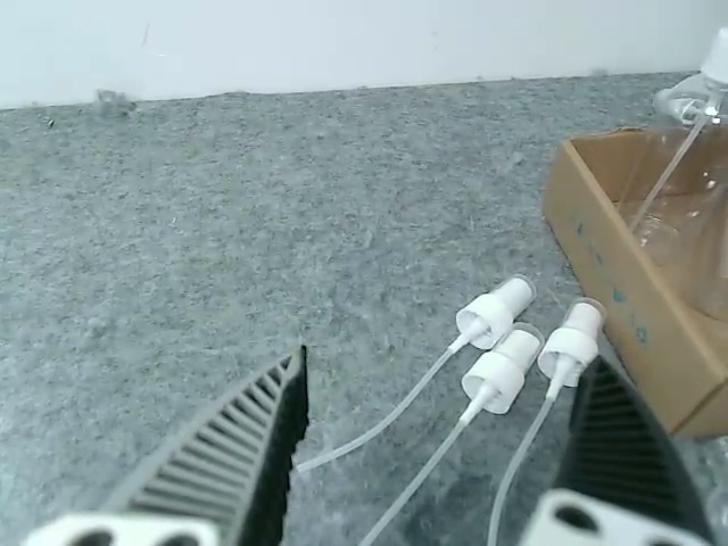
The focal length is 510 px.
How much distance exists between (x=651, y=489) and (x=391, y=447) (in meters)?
0.155

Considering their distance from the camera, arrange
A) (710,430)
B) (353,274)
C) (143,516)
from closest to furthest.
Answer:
(143,516) < (710,430) < (353,274)

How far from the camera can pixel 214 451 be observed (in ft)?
0.296

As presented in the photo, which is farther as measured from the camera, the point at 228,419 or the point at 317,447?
the point at 317,447

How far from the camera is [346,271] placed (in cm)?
30.1

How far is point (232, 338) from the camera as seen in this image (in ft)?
0.888

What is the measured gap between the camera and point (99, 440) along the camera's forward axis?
23.7 cm

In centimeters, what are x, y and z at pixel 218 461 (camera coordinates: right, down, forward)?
(-2.5, 3.1, 8.8)

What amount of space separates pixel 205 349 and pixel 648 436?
0.219 meters

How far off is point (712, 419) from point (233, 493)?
203 millimetres

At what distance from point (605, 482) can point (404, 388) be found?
0.164 metres

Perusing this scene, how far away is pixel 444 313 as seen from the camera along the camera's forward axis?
0.910ft

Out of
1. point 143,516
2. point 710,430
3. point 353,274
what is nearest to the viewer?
point 143,516

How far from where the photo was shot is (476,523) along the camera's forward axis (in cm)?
20.6

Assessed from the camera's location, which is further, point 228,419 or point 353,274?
point 353,274

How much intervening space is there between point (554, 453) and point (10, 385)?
26.2 cm

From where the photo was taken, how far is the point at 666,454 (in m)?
0.089

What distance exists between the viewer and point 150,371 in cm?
25.9

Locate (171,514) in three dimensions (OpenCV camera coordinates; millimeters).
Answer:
(-29, 36, 78)

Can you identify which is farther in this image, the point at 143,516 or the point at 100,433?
the point at 100,433

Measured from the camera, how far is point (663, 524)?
0.244ft

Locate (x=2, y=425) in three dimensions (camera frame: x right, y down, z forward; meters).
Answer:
(-0.171, 0.070, 0.243)

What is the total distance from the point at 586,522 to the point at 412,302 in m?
0.210
